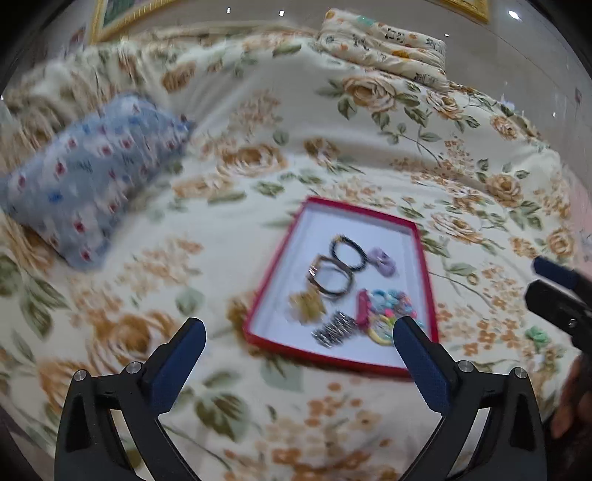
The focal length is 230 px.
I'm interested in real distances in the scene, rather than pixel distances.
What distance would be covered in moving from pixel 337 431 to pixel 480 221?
611 mm

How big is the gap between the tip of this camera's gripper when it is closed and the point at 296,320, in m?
0.13

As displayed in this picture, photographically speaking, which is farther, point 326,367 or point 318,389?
point 326,367

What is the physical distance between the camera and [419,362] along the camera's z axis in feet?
0.26

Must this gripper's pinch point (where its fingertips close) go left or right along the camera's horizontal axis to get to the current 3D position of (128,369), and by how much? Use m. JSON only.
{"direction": "left", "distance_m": 0.064}

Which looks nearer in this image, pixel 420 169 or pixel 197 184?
pixel 197 184

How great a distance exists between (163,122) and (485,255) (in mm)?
876

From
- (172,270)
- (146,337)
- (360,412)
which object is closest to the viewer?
(360,412)

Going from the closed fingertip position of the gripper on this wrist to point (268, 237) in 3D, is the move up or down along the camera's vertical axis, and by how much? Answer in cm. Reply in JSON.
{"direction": "up", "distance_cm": 6.0}

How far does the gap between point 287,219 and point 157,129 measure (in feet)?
1.52

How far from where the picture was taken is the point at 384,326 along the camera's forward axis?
0.25 m

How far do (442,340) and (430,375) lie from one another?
0.714 ft

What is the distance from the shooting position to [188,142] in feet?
1.89

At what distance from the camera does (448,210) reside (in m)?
0.49

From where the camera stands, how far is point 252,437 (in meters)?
0.15

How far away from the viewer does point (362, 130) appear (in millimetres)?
558

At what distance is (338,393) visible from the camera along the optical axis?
17.9 centimetres

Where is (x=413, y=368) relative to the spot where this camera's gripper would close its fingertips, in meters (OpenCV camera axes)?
(0.051, 0.016, -0.048)

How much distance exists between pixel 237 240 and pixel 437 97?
736mm

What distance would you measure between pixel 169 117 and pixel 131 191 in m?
0.27

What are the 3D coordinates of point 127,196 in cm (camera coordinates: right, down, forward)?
(-40.9, -13.5, 41.4)

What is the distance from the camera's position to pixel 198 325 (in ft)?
0.33

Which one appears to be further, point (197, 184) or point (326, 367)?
point (197, 184)

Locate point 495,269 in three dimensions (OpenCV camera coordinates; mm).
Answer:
(401, 33, 338)

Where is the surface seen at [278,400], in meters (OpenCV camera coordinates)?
(-0.019, 0.134, 0.176)

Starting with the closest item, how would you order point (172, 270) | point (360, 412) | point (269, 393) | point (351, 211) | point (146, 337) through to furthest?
point (360, 412) < point (269, 393) < point (146, 337) < point (172, 270) < point (351, 211)

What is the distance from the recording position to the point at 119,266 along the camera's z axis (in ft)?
1.01
